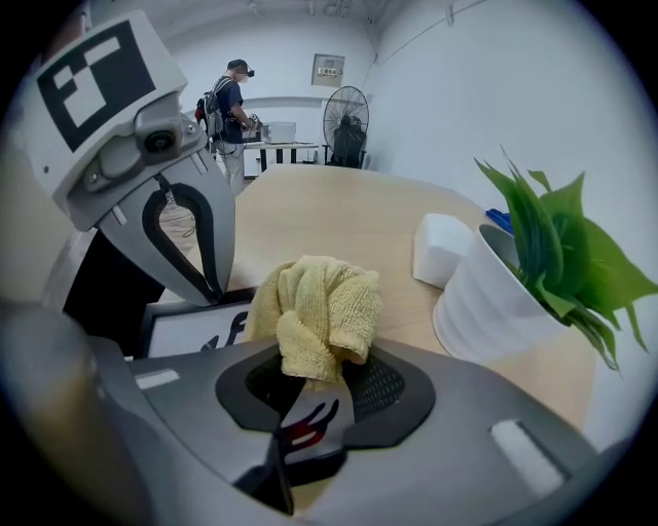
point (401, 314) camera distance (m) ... 0.140
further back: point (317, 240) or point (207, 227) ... point (317, 240)
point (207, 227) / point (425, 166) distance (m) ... 1.421
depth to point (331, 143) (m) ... 1.917
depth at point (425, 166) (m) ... 1.007
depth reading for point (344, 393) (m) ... 0.097
